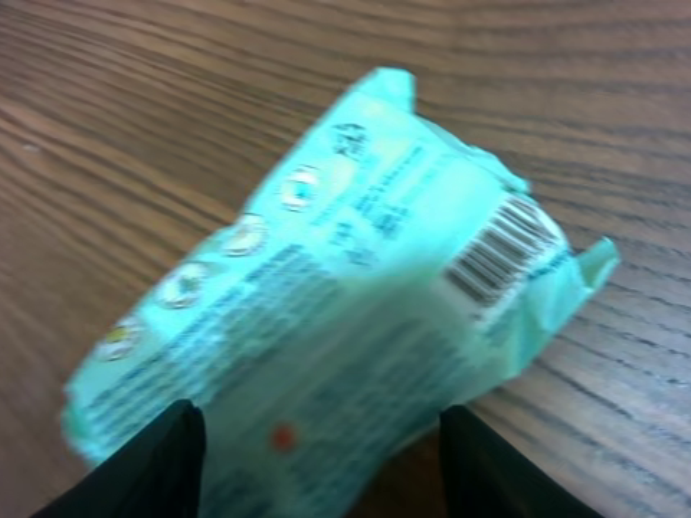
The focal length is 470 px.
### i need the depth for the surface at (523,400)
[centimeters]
10.8 cm

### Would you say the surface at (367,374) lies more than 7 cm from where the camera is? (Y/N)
Y

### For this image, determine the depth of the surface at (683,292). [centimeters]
10.4 cm

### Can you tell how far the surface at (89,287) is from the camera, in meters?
0.155 m

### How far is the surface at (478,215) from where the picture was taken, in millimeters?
101 mm

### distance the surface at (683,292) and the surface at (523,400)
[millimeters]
42 mm

